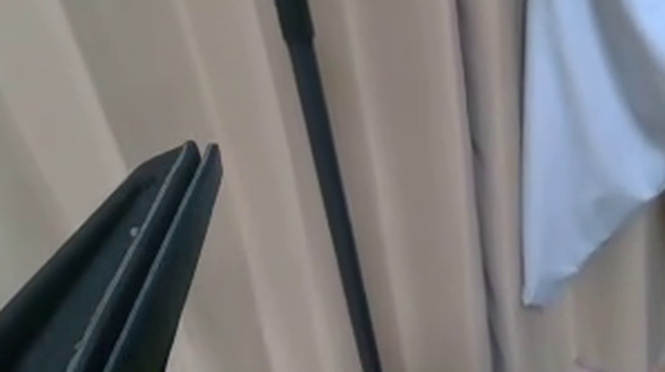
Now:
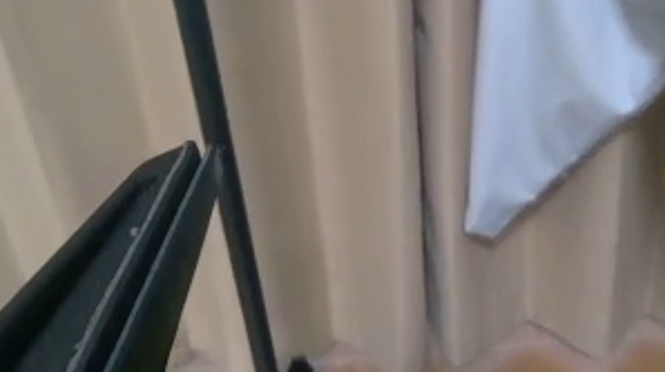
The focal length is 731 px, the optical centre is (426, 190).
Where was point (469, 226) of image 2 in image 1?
[527, 300]
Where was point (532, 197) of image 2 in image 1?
[575, 269]
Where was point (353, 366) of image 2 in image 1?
out of view
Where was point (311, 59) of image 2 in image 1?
[383, 183]
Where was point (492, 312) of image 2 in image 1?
[544, 360]
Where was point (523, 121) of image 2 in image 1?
[565, 213]
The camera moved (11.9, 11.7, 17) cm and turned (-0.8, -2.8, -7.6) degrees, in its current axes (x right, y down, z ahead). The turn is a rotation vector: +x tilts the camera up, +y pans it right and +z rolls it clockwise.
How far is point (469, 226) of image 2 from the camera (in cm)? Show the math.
In image 1: (527, 300)
Lens distortion: small
With the camera's turn undone = (527, 300) rotated by (0.8, 2.8, 7.6) degrees = (548, 305)
Disparity in x = 548 - 469 = 79 px
Pixels from centre = 548 - 426 = 122 px
Depth = (focal length · move right - pixels from centre · move ahead) / disparity = (731 · 11.9 - 122 · 17) / 79 = (8698.9 - 2074) / 79 = 6624.9 / 79 = 83.9 cm
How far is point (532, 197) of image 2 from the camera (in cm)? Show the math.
In image 1: (575, 269)
Lens distortion: small
With the camera's turn undone = (575, 269) rotated by (0.8, 2.8, 7.6) degrees = (601, 281)
Disparity in y = 281 - 197 = 84 px
Pixels from centre = 281 - 190 = 91 px
Depth = (focal length · move down - pixels from centre · move ahead) / disparity = (731 · 11.7 - 91 · 17) / 84 = (8552.7 - 1547) / 84 = 7005.7 / 84 = 83.4 cm
